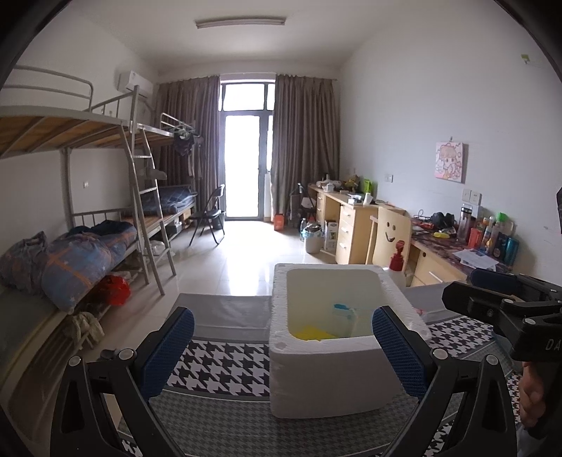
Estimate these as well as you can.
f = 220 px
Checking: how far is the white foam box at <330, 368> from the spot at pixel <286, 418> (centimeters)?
13.8
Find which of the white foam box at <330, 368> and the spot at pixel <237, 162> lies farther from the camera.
spot at pixel <237, 162>
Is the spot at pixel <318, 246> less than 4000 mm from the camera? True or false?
true
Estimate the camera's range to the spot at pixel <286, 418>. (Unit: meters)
0.229
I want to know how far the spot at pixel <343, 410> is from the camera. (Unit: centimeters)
22.1
